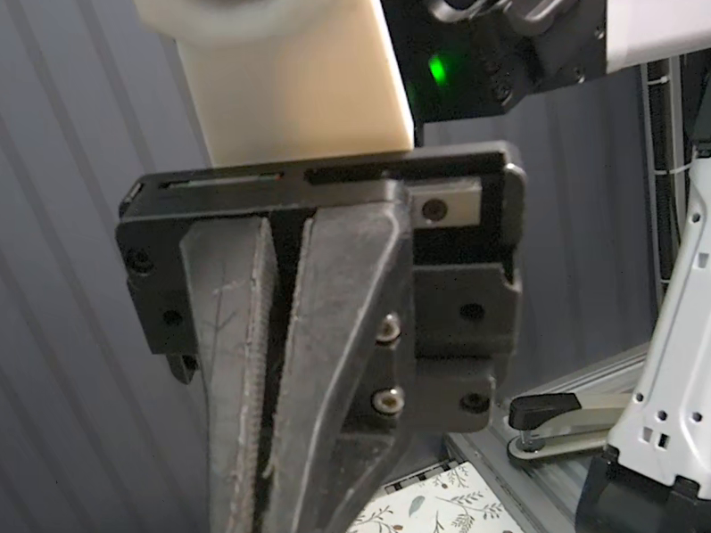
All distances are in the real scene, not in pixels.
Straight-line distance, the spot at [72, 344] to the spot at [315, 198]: 53.7 cm.
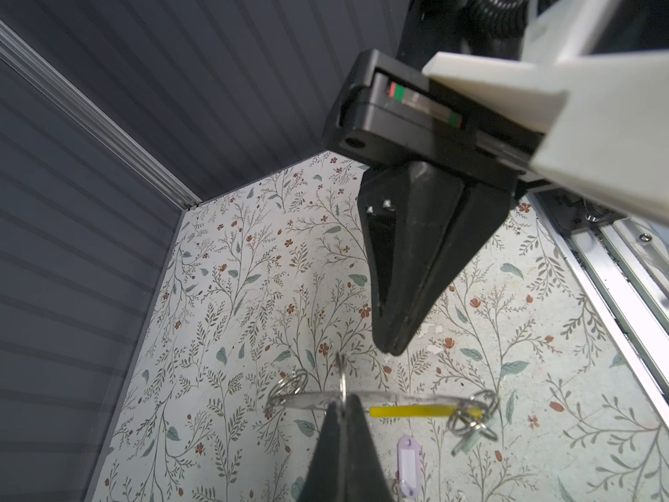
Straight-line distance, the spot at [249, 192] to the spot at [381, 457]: 56.1 cm.
